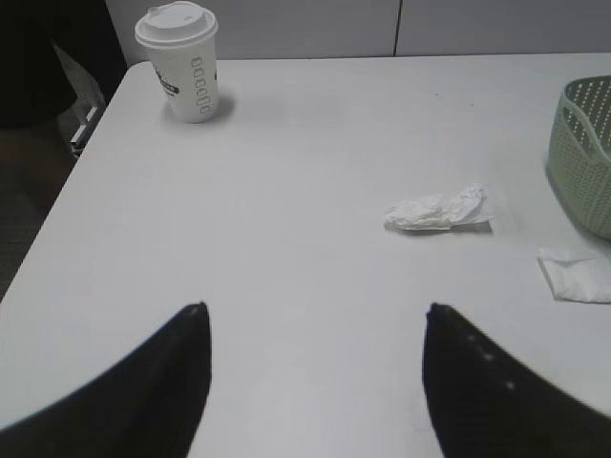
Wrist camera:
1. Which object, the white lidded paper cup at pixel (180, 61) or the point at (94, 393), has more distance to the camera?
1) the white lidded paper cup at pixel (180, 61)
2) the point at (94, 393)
1
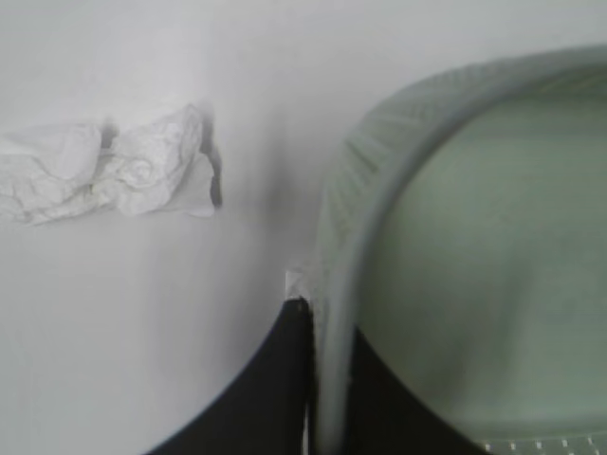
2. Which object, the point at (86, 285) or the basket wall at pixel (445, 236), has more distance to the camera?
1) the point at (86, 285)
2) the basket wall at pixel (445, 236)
1
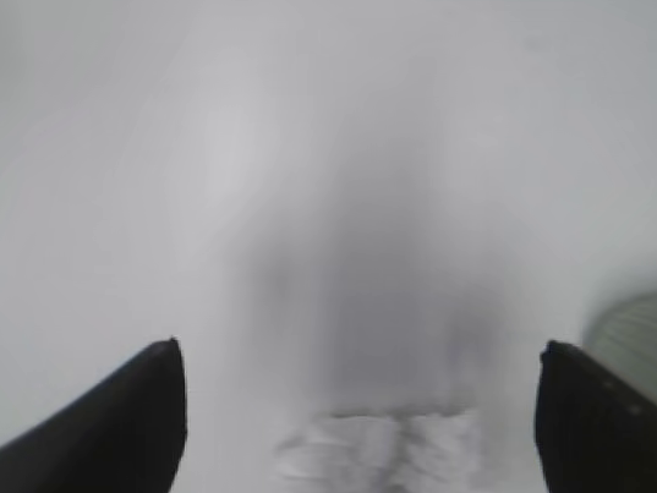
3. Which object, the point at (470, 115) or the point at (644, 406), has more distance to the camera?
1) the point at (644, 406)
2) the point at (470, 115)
2
